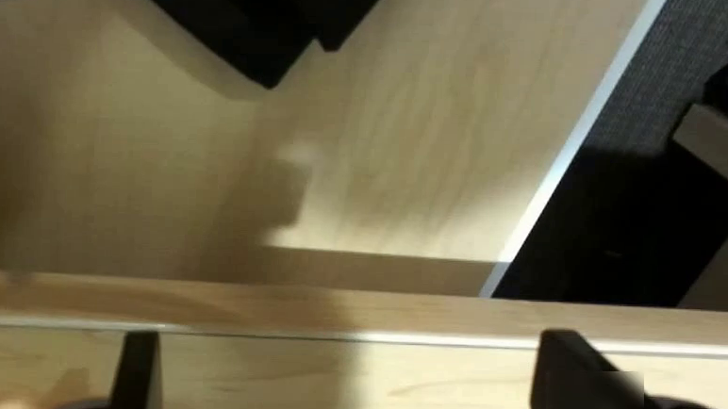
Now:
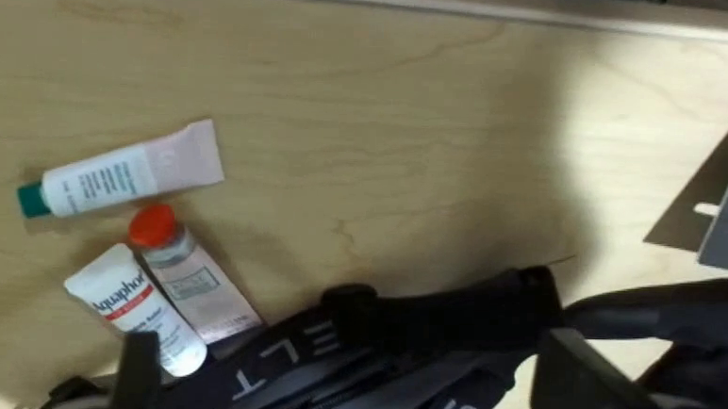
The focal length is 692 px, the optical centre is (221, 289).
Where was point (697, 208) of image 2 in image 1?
out of view
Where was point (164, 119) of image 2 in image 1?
out of view
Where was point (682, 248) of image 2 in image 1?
out of view
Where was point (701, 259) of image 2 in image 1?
out of view
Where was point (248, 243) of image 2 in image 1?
out of view
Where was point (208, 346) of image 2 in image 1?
out of view
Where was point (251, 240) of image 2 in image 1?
out of view
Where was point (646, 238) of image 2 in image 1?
out of view
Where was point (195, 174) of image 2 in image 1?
out of view
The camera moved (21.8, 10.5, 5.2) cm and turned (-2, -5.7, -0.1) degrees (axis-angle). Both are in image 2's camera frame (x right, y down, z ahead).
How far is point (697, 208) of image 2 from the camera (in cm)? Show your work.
Same point in image 1: out of view, so can't triangulate
Depth ≈ 26.4 cm
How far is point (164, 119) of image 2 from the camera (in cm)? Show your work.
Same point in image 1: out of view, so can't triangulate
Depth ≈ 22.7 cm
